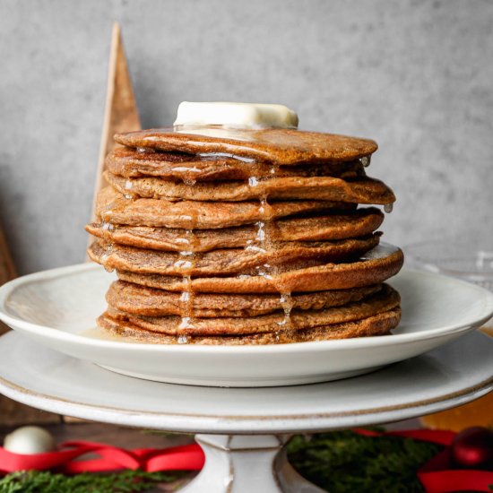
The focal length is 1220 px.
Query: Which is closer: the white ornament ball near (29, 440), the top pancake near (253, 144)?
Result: I'd say the top pancake.
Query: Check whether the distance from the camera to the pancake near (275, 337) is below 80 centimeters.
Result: yes
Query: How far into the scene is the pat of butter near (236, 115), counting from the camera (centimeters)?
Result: Approximately 52.4 centimeters.
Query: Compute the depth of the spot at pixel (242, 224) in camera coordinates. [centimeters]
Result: 49.3 centimeters or so.
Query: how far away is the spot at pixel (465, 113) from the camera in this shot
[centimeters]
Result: 82.2 centimeters from the camera.
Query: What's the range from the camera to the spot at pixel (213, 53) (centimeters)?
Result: Depth: 80.6 centimeters.
